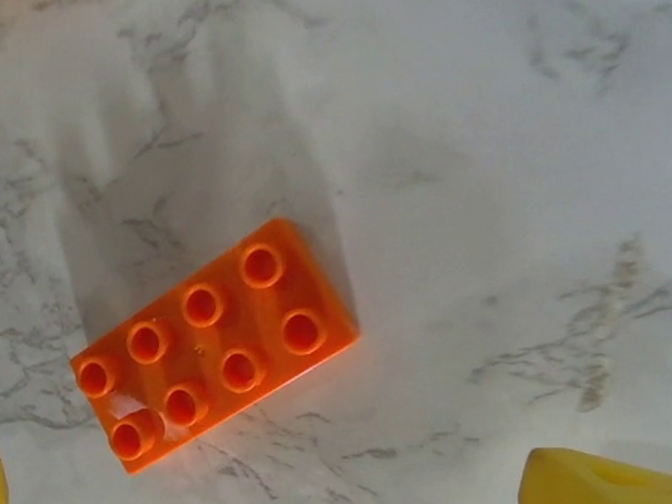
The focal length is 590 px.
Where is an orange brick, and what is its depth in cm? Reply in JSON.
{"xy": [216, 344], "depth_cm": 12.8}
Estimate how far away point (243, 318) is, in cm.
12.6
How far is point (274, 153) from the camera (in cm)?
13.6
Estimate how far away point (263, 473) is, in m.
0.136
